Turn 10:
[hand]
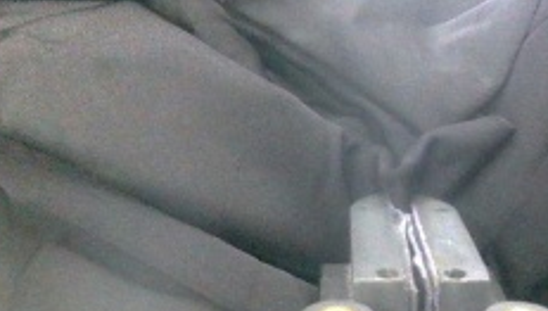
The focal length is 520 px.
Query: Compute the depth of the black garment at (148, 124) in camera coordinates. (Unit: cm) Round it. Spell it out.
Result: Seventeen centimetres.
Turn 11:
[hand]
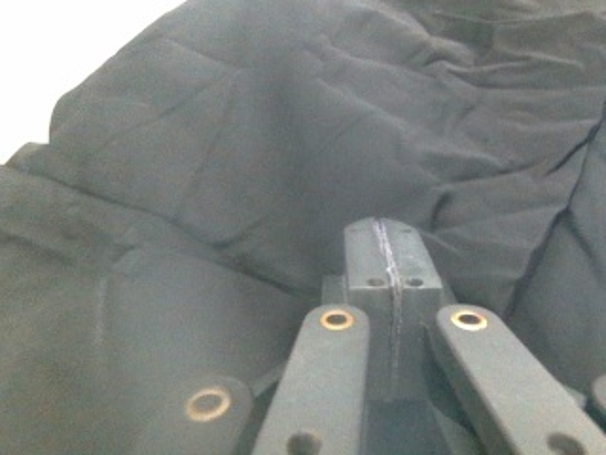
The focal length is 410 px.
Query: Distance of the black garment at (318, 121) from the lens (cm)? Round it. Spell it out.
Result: Sixteen centimetres.
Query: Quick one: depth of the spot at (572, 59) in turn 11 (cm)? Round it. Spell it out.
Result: Fifteen centimetres.
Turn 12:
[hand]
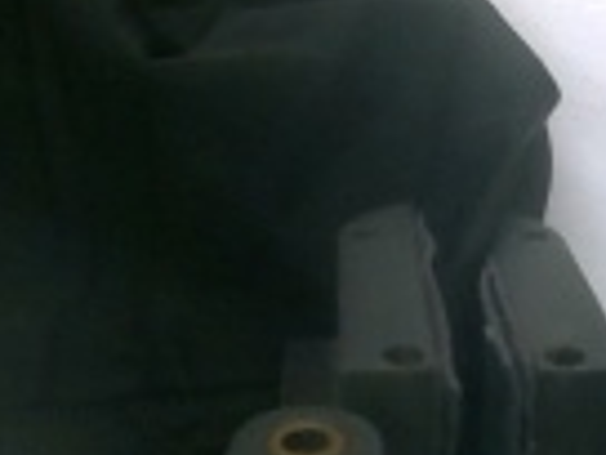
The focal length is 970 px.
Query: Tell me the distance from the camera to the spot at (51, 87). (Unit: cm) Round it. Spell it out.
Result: Fifteen centimetres.
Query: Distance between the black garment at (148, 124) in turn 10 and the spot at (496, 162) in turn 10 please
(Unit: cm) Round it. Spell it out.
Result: Eleven centimetres.
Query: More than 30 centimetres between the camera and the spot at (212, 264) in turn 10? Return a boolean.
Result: False
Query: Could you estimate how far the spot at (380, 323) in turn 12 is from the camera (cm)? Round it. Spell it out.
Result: Eight centimetres.
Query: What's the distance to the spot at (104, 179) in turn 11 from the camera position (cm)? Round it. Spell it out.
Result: Fifteen centimetres.
